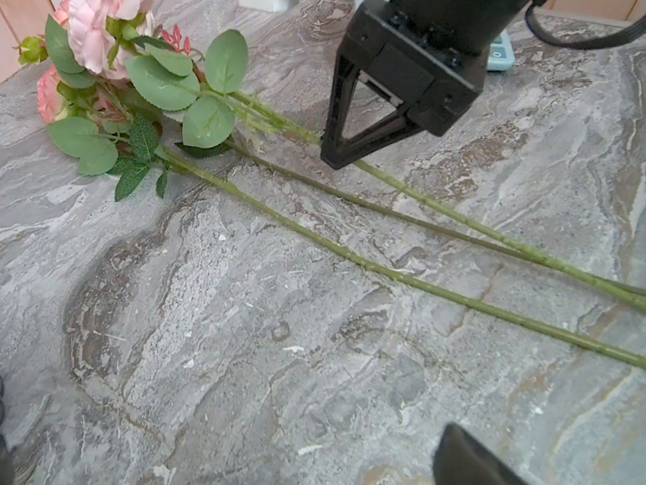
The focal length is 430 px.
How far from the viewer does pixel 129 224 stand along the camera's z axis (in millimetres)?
330

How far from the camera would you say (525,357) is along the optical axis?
28.9 centimetres

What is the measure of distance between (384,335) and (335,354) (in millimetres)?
33

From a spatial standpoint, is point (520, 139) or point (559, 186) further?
point (520, 139)

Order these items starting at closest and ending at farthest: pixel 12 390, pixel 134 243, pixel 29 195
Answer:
pixel 12 390 < pixel 134 243 < pixel 29 195

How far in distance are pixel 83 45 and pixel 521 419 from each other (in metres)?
0.357

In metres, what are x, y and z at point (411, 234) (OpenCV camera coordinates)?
(0.058, -0.007, 0.333)

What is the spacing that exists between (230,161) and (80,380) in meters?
0.202

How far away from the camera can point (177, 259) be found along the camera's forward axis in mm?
314

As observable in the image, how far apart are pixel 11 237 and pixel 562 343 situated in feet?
1.324

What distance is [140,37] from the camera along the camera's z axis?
280 mm

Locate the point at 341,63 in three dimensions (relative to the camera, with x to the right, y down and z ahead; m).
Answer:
(0.008, -0.092, 0.236)

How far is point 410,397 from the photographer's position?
27.3 centimetres

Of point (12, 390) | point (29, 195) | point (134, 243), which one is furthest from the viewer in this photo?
point (29, 195)

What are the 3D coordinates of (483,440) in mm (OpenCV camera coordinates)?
(80, 97, 264)

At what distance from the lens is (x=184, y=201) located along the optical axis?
1.128 ft

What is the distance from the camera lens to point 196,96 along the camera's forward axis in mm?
299

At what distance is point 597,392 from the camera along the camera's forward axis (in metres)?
0.282

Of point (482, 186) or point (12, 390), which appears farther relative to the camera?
point (482, 186)

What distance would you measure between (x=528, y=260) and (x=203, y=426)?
233mm

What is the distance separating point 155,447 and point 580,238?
0.994ft

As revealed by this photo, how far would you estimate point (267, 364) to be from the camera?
27.7 centimetres

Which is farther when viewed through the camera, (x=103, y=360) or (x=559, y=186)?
(x=559, y=186)
